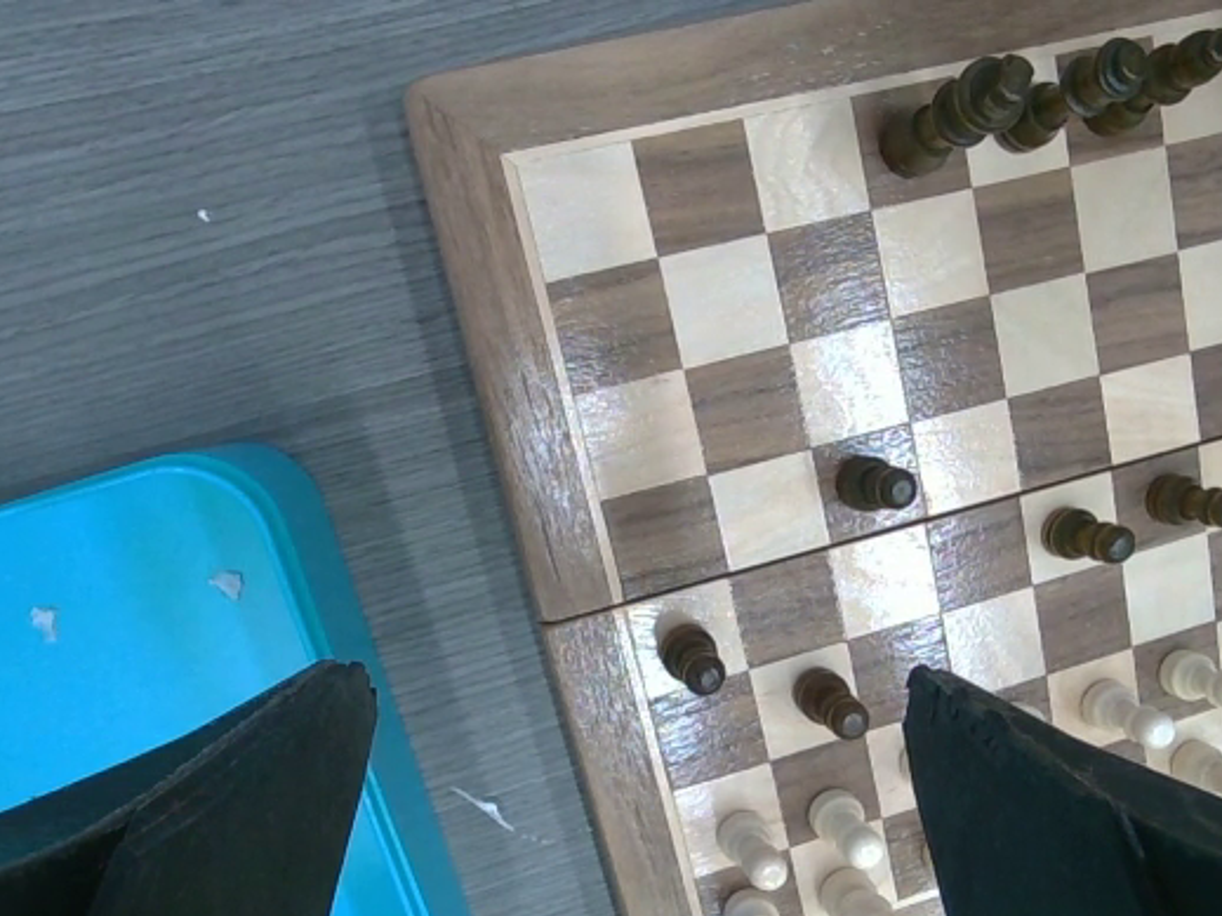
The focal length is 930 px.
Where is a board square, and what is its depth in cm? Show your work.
Location: (693, 170)
Endpoints: (687, 131), (710, 244)
Size in the image = sqrt((710 - 687)^2 + (244 - 131)^2) = 115 px
Physical size ≈ 2.9 cm
Distance = focal length * physical size / size in the image = 930 * 2.9 / 115 = 23.5 cm
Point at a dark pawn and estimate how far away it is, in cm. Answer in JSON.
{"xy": [688, 653], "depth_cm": 24.7}
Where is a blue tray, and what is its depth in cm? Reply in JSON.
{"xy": [107, 563], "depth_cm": 25.3}
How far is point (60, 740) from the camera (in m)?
0.26
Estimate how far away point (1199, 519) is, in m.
0.27
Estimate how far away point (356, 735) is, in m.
0.14
